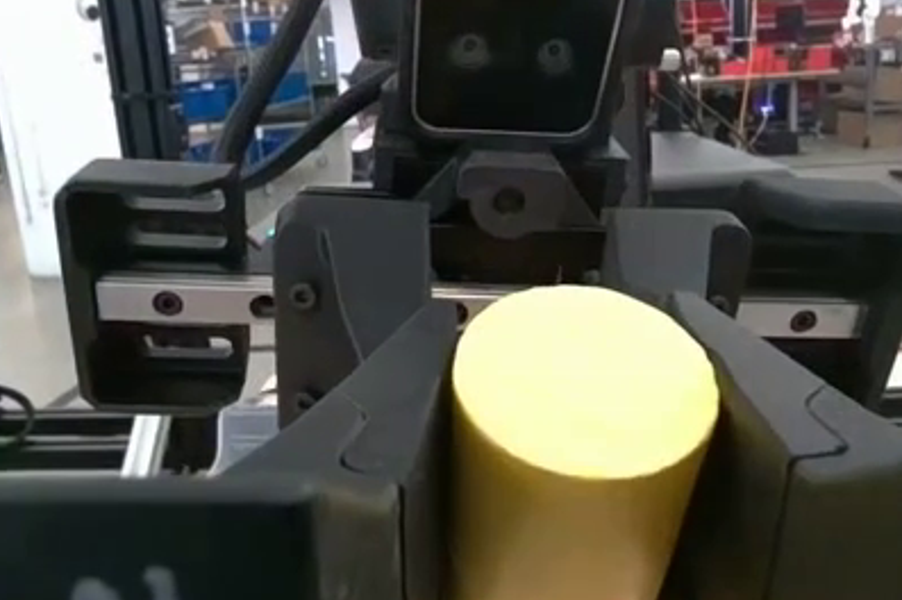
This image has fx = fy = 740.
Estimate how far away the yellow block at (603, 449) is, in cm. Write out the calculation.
True size ≈ 2.6 cm
Edge pixels: (452, 447), (702, 451)
Apparent size = √((702 - 452)² + (451 - 447)²) = 250 px
Distance from the camera = focal length × true size / apparent size = 740 × 2.6 / 250 = 7.7 cm
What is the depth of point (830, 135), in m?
5.317
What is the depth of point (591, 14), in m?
0.152
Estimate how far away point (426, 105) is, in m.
0.161
